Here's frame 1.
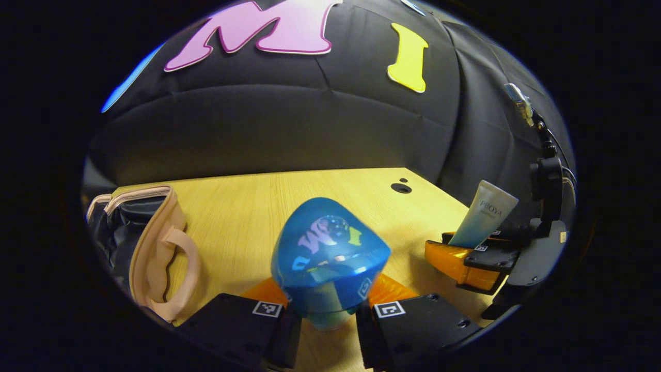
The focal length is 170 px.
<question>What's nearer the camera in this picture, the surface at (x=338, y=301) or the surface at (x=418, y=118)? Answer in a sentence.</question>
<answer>The nearer to the camera, of the surface at (x=338, y=301) and the surface at (x=418, y=118), is the surface at (x=338, y=301).</answer>
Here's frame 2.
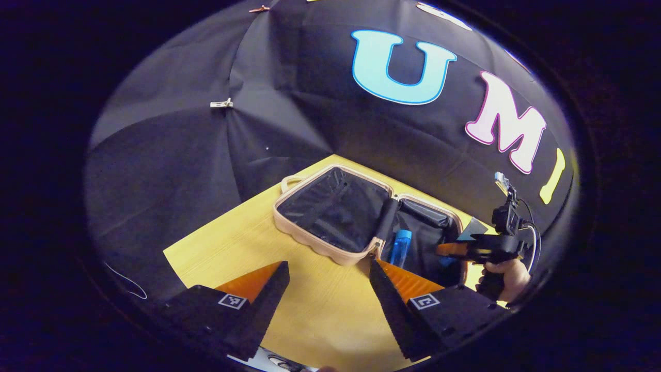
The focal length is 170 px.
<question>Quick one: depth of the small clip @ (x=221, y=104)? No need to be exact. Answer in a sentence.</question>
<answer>The distance from the camera to the small clip @ (x=221, y=104) is 43 centimeters.</answer>
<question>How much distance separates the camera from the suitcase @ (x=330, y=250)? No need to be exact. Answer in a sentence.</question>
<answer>The distance between the lens and the suitcase @ (x=330, y=250) is 29 centimeters.</answer>
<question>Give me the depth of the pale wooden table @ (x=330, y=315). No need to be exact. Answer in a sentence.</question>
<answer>The estimated depth of the pale wooden table @ (x=330, y=315) from the camera is 21 centimeters.</answer>
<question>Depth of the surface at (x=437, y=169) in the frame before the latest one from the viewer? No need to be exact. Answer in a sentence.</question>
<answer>The surface at (x=437, y=169) in the frame before the latest one is at a depth of 60 centimeters.</answer>
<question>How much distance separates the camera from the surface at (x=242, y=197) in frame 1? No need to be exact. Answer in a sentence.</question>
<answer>The distance between the lens and the surface at (x=242, y=197) in frame 1 is 30 centimeters.</answer>
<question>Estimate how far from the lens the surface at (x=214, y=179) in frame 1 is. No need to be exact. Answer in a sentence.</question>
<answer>Seen from the camera, the surface at (x=214, y=179) in frame 1 lies at a depth of 35 centimeters.</answer>
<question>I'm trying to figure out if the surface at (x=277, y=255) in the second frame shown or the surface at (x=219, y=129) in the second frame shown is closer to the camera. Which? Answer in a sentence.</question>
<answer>For the surface at (x=277, y=255) in the second frame shown versus the surface at (x=219, y=129) in the second frame shown, closer to the camera is the surface at (x=277, y=255) in the second frame shown.</answer>
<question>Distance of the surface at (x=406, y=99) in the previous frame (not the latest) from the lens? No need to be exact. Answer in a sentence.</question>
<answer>The surface at (x=406, y=99) in the previous frame (not the latest) has a depth from the camera of 36 centimeters.</answer>
